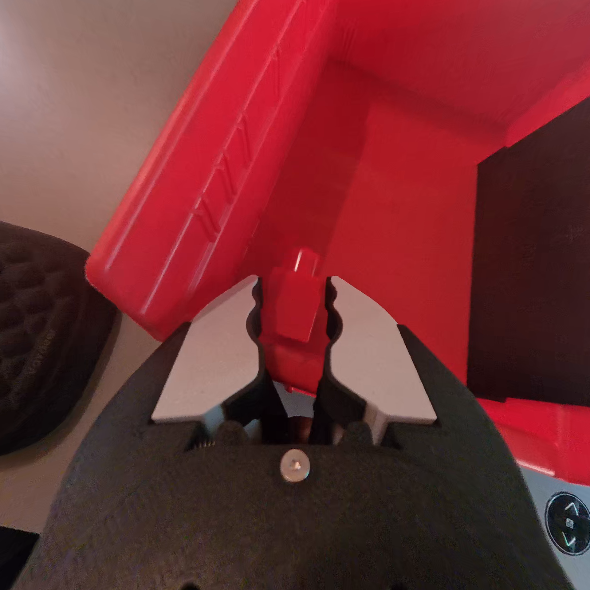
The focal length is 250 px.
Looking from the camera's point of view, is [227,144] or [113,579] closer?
[113,579]

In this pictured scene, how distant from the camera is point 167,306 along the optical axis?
9.9cm

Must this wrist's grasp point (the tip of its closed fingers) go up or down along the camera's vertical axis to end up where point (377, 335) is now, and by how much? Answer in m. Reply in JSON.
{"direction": "down", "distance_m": 0.023}

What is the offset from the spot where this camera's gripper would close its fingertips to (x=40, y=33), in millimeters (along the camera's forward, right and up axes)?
(56, -207, 204)

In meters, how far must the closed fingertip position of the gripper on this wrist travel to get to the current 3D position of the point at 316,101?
0.18

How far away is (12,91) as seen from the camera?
0.612 feet

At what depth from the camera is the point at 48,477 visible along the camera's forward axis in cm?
13.6

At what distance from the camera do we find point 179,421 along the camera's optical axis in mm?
62

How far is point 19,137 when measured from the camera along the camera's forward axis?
179 millimetres

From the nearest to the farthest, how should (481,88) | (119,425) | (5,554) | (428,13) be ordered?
(119,425)
(5,554)
(428,13)
(481,88)

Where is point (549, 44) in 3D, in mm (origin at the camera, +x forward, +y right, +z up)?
(180, 185, 182)

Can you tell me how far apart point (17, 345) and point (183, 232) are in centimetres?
12.2

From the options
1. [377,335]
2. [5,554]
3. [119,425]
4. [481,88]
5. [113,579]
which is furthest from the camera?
[481,88]

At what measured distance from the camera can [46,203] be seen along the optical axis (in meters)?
0.17

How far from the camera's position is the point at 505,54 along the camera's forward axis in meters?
0.19

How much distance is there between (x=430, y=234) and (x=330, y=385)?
0.18m

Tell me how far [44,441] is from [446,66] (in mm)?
391

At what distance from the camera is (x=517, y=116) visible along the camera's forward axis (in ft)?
0.74

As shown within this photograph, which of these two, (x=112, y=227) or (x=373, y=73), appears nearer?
(x=112, y=227)

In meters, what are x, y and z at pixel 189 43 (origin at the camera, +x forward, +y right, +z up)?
(0.218, -0.093, 0.221)

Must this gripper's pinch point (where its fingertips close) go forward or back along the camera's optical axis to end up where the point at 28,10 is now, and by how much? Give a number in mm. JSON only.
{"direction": "forward", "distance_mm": 60}

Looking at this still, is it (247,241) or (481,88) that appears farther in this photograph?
(481,88)

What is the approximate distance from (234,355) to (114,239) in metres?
0.05

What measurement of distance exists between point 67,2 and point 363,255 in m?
0.33

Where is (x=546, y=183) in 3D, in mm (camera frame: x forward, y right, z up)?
(160, 162, 72)

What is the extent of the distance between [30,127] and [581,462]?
38.8cm

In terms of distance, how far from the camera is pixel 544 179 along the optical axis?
0.528ft
